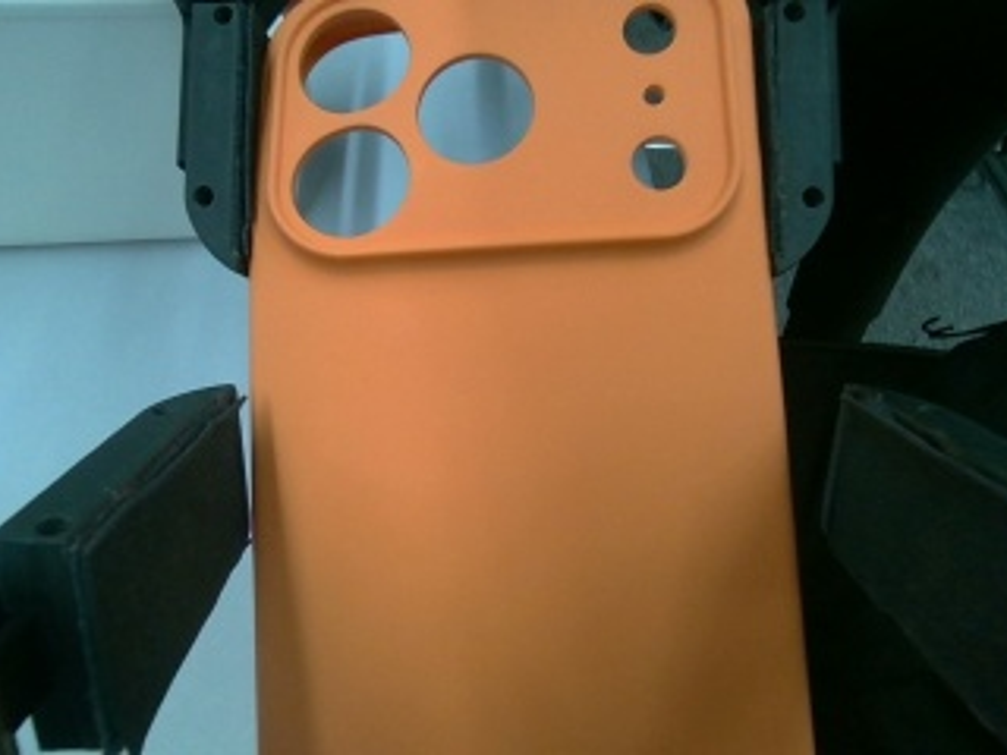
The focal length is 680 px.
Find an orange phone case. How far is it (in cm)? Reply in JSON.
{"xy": [523, 548], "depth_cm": 8.3}
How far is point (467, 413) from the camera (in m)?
0.09
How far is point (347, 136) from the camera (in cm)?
9.5
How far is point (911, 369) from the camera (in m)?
0.40
